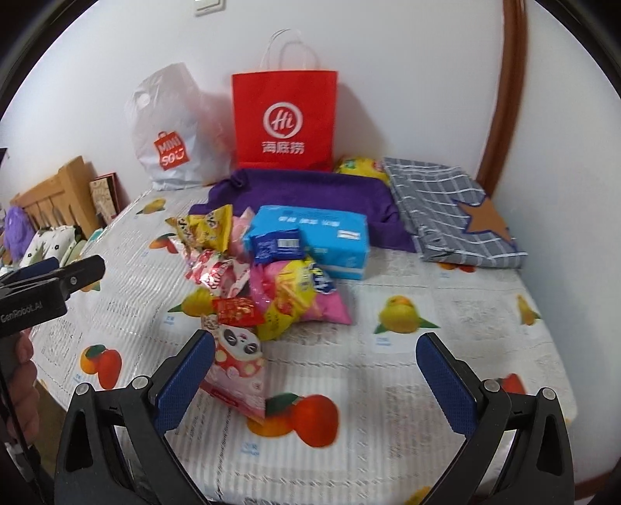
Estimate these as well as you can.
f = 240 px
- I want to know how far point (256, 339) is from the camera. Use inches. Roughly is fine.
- The camera is 8 in from point (256, 339).
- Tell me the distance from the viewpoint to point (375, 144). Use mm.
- Somewhere near 570 mm.
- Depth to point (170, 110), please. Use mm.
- 365 mm.
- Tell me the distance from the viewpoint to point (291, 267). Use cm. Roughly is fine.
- I'd estimate 25 cm.
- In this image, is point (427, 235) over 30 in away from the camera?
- Nope
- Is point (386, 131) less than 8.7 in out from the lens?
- Nope
